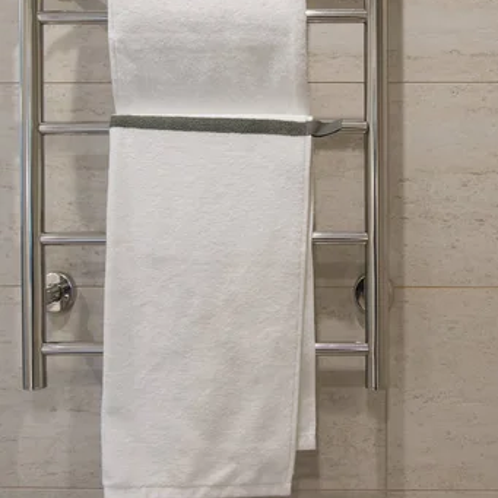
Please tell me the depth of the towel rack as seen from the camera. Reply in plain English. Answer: Maybe 5.7 ft.
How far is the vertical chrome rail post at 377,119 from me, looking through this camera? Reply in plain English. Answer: The vertical chrome rail post at 377,119 sits about 5.6 ft away.
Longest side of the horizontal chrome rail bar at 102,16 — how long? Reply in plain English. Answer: Somewhere around 1.5 ft.
